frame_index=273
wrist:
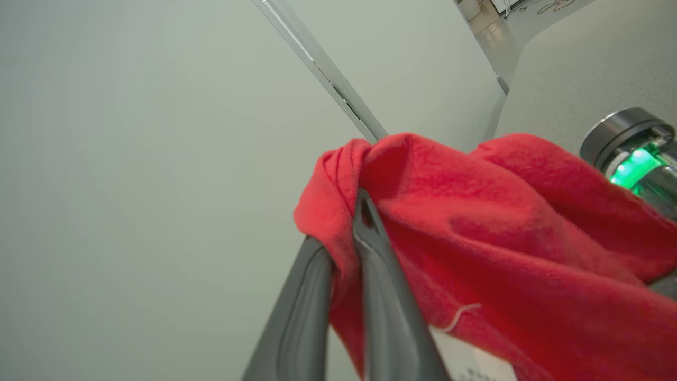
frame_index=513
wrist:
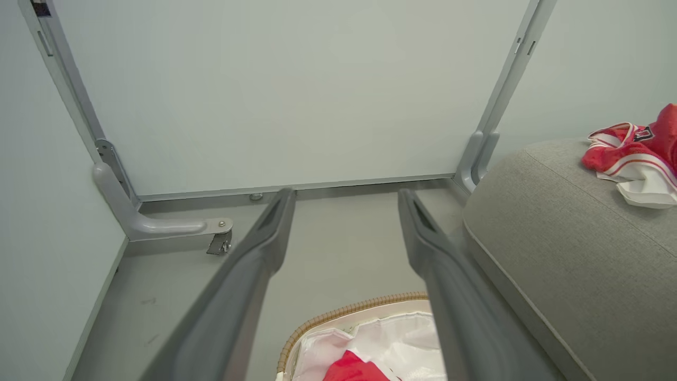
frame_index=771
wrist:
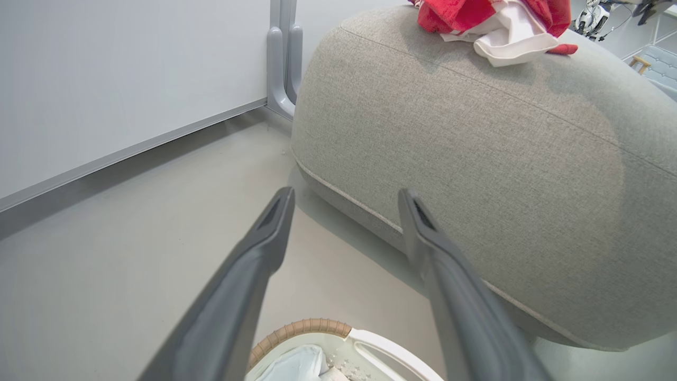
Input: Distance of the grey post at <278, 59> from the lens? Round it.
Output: Roughly 59 cm.
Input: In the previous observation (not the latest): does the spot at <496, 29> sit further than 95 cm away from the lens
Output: No.
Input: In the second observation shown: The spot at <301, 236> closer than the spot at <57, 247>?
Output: No.
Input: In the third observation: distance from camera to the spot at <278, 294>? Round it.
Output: Roughly 38 cm.
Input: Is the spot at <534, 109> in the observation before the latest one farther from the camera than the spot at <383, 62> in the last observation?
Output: Yes.
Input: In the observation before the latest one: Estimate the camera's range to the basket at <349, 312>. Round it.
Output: Roughly 39 cm.
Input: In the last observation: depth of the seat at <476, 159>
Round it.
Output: Roughly 27 cm.
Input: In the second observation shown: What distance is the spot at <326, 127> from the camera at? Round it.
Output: Roughly 65 cm.
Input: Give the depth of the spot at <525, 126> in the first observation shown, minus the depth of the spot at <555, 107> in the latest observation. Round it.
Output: 38 cm.
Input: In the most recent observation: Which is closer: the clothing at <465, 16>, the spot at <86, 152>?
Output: The clothing at <465, 16>.
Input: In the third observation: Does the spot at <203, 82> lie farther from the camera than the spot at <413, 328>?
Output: Yes.
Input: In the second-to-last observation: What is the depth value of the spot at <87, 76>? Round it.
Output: Roughly 45 cm.
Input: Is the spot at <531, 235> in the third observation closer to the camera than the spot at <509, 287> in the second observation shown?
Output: Yes.
